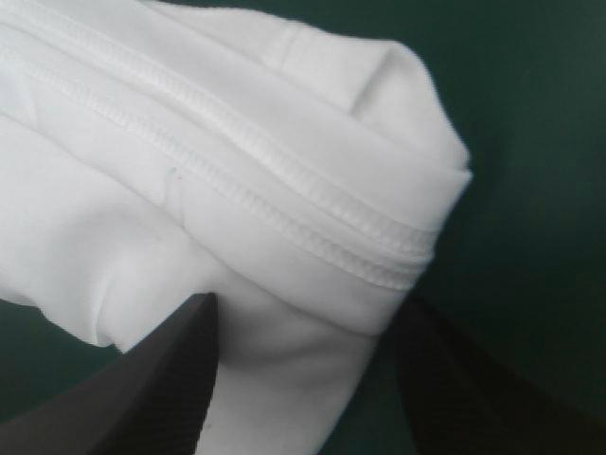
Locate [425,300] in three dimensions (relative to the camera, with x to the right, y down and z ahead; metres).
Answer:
(0.031, 0.024, 0.116)

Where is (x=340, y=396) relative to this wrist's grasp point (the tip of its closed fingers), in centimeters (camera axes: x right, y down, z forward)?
(0.9, 1.8, 0.2)

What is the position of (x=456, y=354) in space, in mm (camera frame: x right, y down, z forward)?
(29, 28, 89)

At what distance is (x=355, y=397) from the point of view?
134 millimetres

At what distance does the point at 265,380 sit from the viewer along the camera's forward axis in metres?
0.123

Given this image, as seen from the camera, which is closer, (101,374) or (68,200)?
(101,374)

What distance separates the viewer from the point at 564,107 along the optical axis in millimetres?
99

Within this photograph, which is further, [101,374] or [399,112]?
[399,112]

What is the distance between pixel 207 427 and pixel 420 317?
6.8 centimetres

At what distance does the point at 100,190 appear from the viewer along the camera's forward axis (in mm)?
133

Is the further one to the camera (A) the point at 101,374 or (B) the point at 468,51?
(B) the point at 468,51

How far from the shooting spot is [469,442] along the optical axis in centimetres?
7.5

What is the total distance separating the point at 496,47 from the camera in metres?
0.106

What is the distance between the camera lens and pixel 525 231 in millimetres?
107

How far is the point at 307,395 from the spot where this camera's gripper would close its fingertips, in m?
0.018

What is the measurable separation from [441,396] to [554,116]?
0.204ft

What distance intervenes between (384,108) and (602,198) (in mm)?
49

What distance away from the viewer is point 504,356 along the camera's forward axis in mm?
113

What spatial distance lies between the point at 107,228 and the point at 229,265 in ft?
0.136

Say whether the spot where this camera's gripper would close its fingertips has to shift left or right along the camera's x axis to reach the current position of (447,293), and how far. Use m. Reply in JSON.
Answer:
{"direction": "right", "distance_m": 0.036}

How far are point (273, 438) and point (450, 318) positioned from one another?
0.057 metres

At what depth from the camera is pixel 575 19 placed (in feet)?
0.316

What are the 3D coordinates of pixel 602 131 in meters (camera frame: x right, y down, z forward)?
(0.061, -0.015, 0.095)

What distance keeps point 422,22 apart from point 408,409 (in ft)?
0.304
